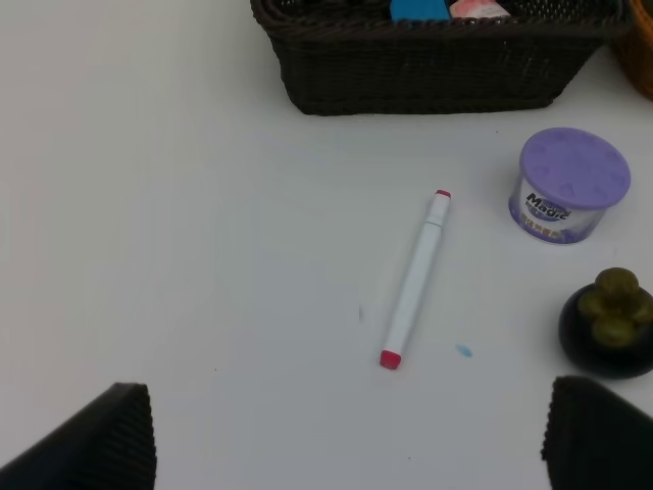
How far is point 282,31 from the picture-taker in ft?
1.549

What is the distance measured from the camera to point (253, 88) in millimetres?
577

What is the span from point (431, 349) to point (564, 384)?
1.019ft

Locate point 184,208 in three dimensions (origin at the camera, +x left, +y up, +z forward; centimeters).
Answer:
(11.6, 3.1, 48.5)

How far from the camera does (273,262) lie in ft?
1.502

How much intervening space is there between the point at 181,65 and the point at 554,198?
0.364 metres

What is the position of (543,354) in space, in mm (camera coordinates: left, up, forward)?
(-143, -73, 423)

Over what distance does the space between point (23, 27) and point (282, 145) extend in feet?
0.990

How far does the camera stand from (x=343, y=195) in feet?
1.647

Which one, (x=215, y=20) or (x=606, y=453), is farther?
(x=215, y=20)

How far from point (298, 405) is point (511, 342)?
15.3cm

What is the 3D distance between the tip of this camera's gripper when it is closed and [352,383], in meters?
0.285

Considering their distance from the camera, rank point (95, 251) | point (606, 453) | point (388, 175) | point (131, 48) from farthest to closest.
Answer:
point (131, 48) → point (388, 175) → point (95, 251) → point (606, 453)

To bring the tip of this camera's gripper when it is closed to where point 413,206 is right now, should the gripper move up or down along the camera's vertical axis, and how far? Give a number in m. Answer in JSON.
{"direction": "up", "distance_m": 0.063}

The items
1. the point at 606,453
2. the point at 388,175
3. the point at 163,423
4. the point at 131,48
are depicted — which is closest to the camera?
the point at 606,453

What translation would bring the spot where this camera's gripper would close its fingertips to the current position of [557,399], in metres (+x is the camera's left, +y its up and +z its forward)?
(-0.039, 0.002, -0.007)

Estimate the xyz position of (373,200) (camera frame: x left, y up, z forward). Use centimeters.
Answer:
(-3.4, 3.8, 50.0)

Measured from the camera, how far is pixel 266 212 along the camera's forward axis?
487mm

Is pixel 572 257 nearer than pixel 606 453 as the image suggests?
No

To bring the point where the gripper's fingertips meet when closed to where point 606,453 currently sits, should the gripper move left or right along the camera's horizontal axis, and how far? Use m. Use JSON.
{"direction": "right", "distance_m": 0.040}

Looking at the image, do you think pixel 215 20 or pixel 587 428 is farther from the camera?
pixel 215 20

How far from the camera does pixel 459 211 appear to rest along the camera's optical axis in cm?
49.7

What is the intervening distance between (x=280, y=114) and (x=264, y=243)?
5.78 inches

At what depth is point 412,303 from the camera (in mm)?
427

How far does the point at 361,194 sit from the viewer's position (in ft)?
1.653

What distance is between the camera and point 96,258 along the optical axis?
0.451m

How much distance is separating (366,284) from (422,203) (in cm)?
9.4
